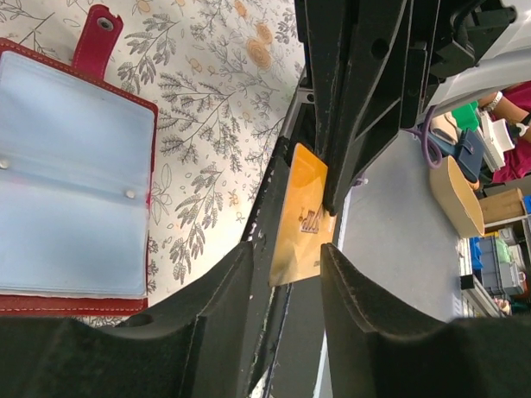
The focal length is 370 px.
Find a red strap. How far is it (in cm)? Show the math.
Location: (103, 25)
Opposite edges: (85, 72), (108, 11)
Apparent size = sqrt((108 - 85)^2 + (72 - 11)^2) = 65 px
True size ≈ 4.6 cm
Distance = focal length * true size / apparent size = 370 * 4.6 / 65 = 26.2 cm
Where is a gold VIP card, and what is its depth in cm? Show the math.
Location: (306, 221)
Opposite edges: (296, 280), (320, 160)
Apparent size = sqrt((320 - 296)^2 + (280 - 160)^2) = 122 px
True size ≈ 5.3 cm
Distance = focal length * true size / apparent size = 370 * 5.3 / 122 = 16.1 cm
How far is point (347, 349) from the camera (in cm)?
9.1
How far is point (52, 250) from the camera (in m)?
0.201
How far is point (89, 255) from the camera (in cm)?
21.4
